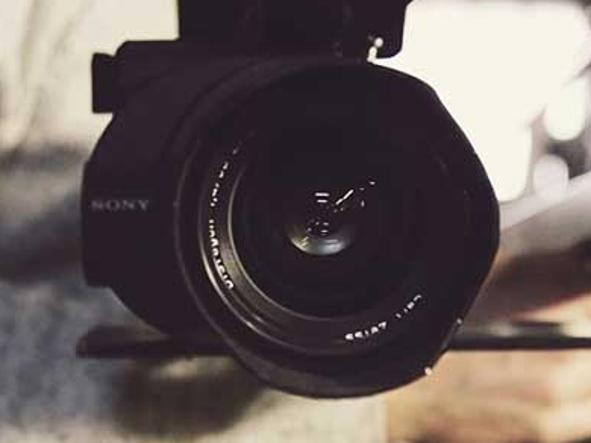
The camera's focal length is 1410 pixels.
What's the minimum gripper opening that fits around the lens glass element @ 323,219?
6 centimeters.
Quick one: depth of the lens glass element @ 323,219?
42 centimeters.
